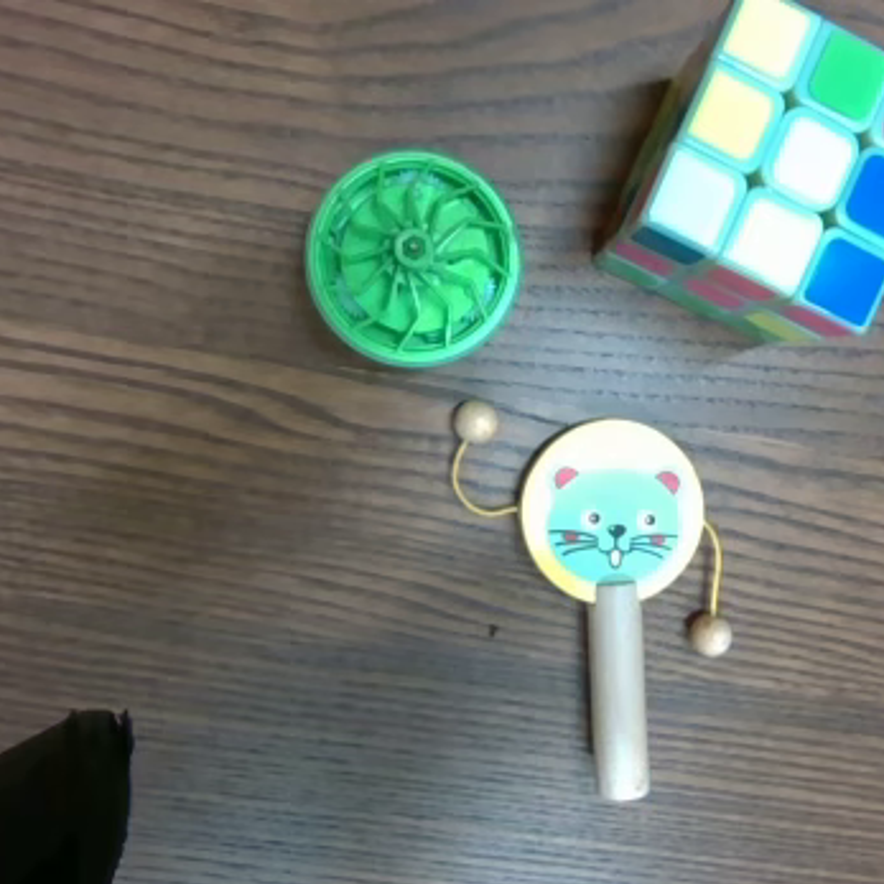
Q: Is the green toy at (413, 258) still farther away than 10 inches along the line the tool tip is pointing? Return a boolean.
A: False
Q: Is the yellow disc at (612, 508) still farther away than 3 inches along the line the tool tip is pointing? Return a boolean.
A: True
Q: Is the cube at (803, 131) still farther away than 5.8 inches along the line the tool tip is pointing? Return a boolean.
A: False
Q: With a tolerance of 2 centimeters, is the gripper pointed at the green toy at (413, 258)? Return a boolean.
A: False
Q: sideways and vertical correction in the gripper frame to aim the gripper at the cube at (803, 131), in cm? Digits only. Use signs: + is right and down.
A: (+5.6, -5.8)
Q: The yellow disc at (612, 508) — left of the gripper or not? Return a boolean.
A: False
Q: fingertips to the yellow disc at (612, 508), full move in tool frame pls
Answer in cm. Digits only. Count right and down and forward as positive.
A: (+2.0, +3.7, +12.4)
